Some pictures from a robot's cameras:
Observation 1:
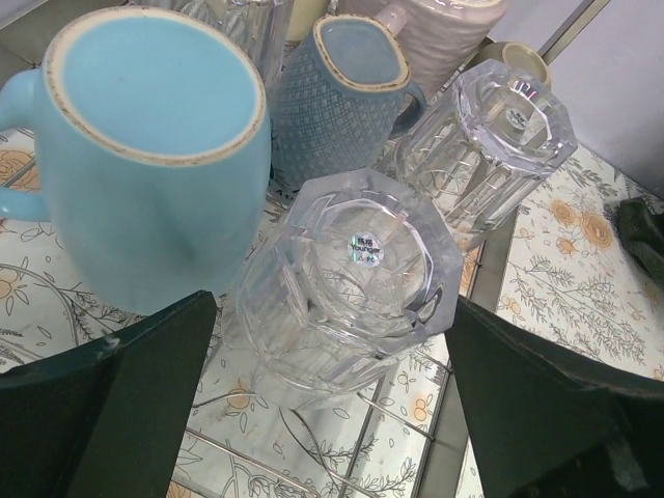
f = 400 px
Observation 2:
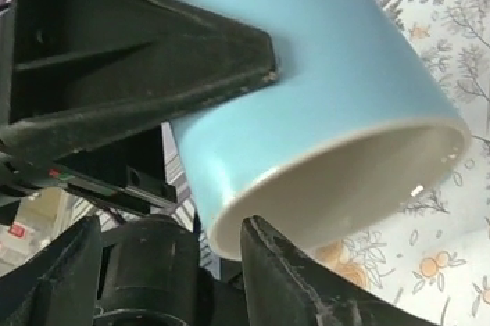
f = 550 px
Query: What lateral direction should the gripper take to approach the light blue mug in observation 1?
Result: left
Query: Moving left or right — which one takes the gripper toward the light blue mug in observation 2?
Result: right
